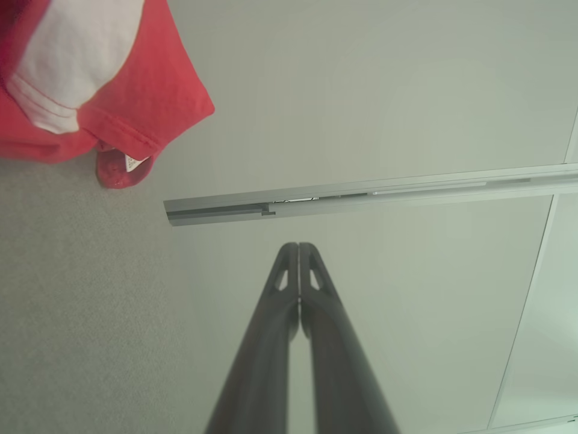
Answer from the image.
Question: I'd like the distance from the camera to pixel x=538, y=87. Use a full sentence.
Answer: Seen from the camera, pixel x=538, y=87 lies at a depth of 55.2 cm.

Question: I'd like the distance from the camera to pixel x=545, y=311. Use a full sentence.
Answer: Seen from the camera, pixel x=545, y=311 lies at a depth of 76.4 cm.

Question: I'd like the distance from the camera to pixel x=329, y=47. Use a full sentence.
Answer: Seen from the camera, pixel x=329, y=47 lies at a depth of 55.1 cm.

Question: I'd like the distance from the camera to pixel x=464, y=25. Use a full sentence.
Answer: Seen from the camera, pixel x=464, y=25 lies at a depth of 52.0 cm.

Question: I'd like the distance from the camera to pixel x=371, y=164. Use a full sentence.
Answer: Seen from the camera, pixel x=371, y=164 lies at a depth of 64.4 cm.

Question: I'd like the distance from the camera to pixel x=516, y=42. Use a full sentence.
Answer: Seen from the camera, pixel x=516, y=42 lies at a depth of 52.2 cm.

